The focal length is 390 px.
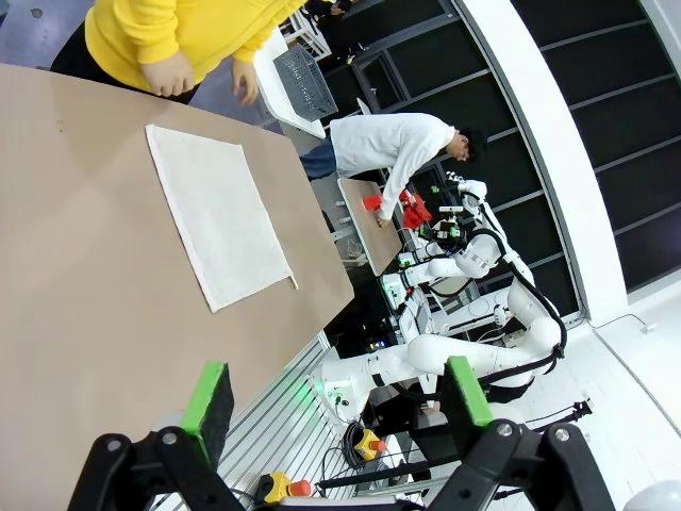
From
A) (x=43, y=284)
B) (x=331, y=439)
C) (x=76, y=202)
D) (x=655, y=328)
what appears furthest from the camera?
(x=655, y=328)

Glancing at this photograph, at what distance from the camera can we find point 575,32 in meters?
2.950

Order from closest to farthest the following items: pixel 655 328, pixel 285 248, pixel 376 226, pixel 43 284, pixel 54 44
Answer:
pixel 43 284, pixel 285 248, pixel 54 44, pixel 376 226, pixel 655 328

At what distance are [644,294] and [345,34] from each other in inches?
168.56

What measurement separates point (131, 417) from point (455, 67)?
160.01 inches

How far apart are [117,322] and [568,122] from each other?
4048 mm

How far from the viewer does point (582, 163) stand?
324.1cm

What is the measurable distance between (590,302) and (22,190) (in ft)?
14.262

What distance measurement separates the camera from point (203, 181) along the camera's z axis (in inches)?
28.19

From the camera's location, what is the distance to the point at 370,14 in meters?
3.553

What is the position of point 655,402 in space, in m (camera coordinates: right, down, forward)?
(2.224, 0.987, 1.919)

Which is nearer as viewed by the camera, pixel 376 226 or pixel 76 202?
pixel 76 202

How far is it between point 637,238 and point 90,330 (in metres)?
4.484

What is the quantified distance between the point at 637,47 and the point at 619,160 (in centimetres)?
134.9

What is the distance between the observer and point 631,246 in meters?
3.261

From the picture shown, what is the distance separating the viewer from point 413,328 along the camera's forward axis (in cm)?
238.2

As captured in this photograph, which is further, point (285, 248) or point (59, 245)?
point (285, 248)

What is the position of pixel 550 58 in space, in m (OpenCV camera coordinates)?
(2.134, -2.059, 3.107)

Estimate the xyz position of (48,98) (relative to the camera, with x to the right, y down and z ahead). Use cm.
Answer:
(-41.1, -23.1, 39.9)

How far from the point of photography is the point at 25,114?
14.06 inches

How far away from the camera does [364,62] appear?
12.160 feet

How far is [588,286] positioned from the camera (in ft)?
11.248

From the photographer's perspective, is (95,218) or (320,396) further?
(320,396)
